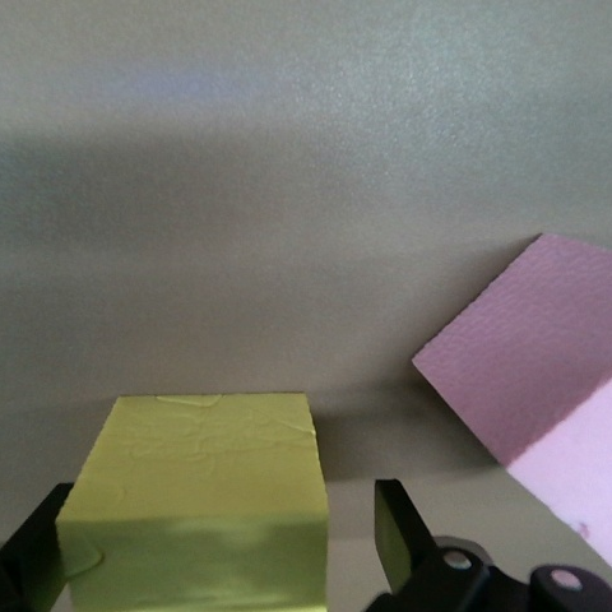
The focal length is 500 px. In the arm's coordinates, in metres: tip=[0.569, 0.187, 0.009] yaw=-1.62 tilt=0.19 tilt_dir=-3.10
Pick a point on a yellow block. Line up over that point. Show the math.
Yellow block: at (196, 509)
Where the gripper would land: (232, 463)
Offset right in the image ≈ -0.006 m
Offset up in the image ≈ 0.029 m (measured parallel to the ground, though from here the point appears below the landing spot)
Image right, in the arm's axes = (cos(yaw), sin(yaw)) = (cos(-1.62), sin(-1.62)) = (-0.049, -0.999)
Image up, in the arm's axes = (-sin(yaw), cos(yaw)) = (0.999, -0.049)
Move = offset right × image right + offset up × image up = -0.006 × (-0.049, -0.999) + 0.029 × (0.999, -0.049) = (0.029, 0.005) m
New position = tip + move = (0.569, 0.187) + (0.029, 0.005) = (0.598, 0.192) m
Distance to move = √(0.029² + 0.005²) = 0.029 m
Lined up before moving (within 0.02 m)? 0.029 ≥ 0.02, so no
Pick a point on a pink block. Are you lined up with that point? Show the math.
Pink block: at (550, 366)
Where the gripper would land: (232, 463)
Offset right in the image ≈ 0.079 m
Offset up in the image ≈ 0.057 m
Image right, in the arm's axes = (cos(yaw), sin(yaw)) = (cos(-1.62), sin(-1.62)) = (-0.049, -0.999)
Image up, in the arm's axes = (-sin(yaw), cos(yaw)) = (0.999, -0.049)
Move = offset right × image right + offset up × image up = 0.079 × (-0.049, -0.999) + 0.057 × (0.999, -0.049) = (0.053, -0.082) m
New position = tip + move = (0.569, 0.187) + (0.053, -0.082) = (0.622, 0.105) m
Distance to move = √(0.053² + (-0.082)²) = 0.098 m
Lined up (within 0.02 m)? 0.098 ≥ 0.02, so no
